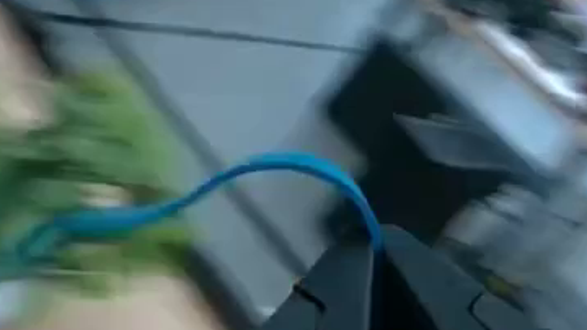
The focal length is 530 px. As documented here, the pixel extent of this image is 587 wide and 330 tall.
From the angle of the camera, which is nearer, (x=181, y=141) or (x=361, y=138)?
(x=181, y=141)

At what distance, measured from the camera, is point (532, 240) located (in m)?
2.646

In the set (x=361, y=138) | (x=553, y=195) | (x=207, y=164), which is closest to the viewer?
(x=207, y=164)

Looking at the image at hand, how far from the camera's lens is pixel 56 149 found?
23.2cm

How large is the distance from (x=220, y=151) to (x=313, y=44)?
161.6cm

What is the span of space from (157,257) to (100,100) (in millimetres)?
81

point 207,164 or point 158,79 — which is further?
point 158,79

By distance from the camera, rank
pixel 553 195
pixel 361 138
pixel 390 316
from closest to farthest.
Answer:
pixel 390 316 → pixel 553 195 → pixel 361 138

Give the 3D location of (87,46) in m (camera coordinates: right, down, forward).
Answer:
(-0.780, -0.449, 2.022)

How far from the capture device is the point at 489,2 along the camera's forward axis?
265.7 centimetres

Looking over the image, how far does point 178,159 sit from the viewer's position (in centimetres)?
186.0

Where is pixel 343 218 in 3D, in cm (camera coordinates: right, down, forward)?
(18.6, 19.6, 196.4)

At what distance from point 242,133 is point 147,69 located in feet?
1.498

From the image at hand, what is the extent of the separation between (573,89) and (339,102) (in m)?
1.101

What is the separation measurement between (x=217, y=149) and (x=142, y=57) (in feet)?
1.733

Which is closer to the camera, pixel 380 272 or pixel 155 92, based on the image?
pixel 380 272

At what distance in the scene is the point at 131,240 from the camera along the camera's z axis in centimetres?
25.3

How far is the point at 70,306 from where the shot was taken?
1.112 feet

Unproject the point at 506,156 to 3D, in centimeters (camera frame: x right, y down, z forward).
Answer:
(87.5, -3.7, 213.0)

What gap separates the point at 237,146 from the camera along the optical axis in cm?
212.1

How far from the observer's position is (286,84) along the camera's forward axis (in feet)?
9.070

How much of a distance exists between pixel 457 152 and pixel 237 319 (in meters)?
1.576

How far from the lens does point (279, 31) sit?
3.215m
